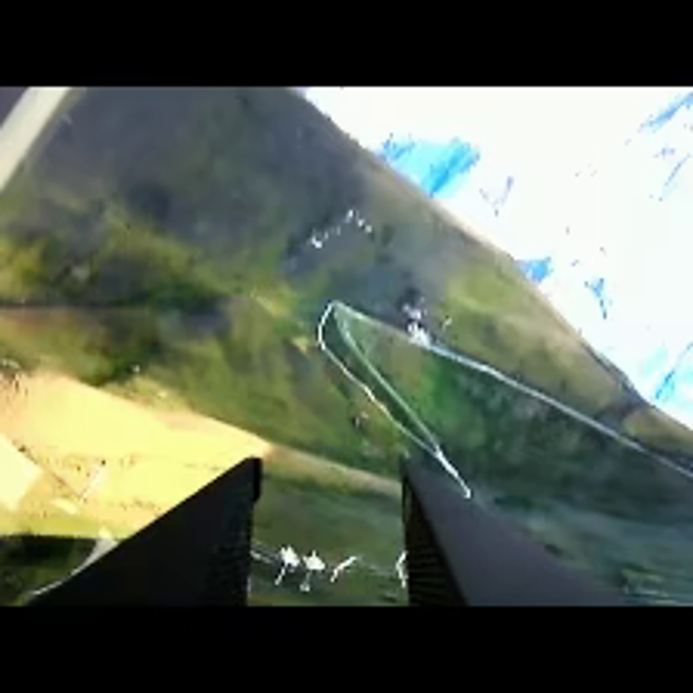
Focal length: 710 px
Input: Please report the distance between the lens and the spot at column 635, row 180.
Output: Depth: 50.5 cm.
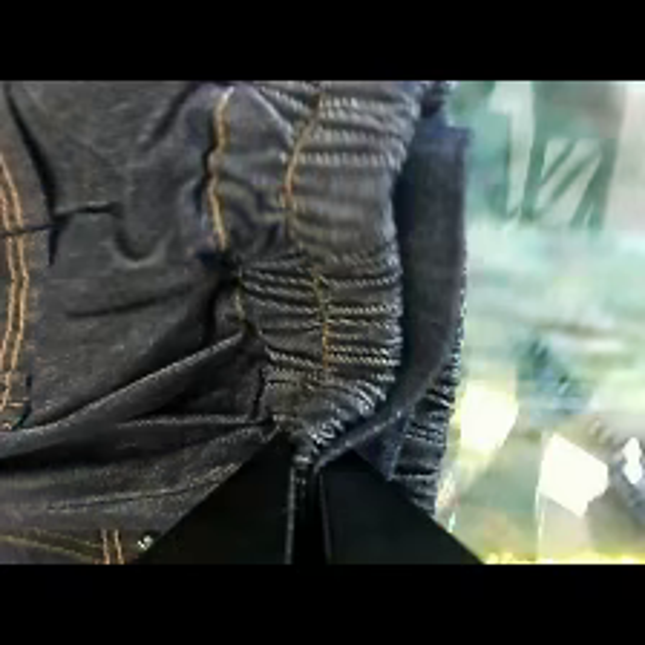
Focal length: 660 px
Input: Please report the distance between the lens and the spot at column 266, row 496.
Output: Depth: 12.3 cm.
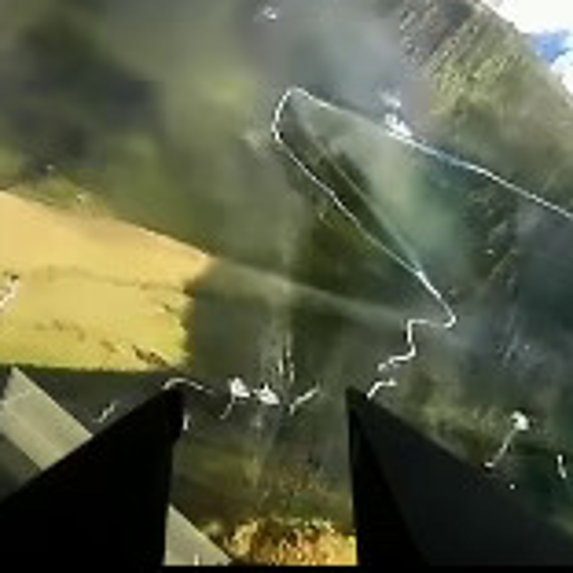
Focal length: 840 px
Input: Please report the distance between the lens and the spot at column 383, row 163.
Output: Depth: 49.6 cm.
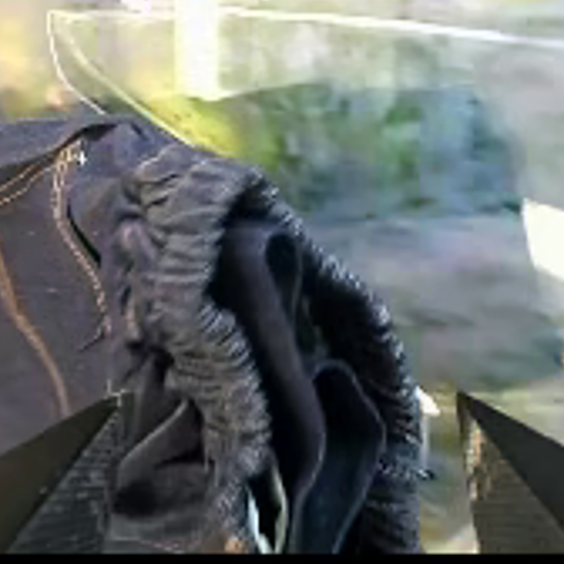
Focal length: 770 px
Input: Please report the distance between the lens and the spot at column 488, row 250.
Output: Depth: 28.5 cm.
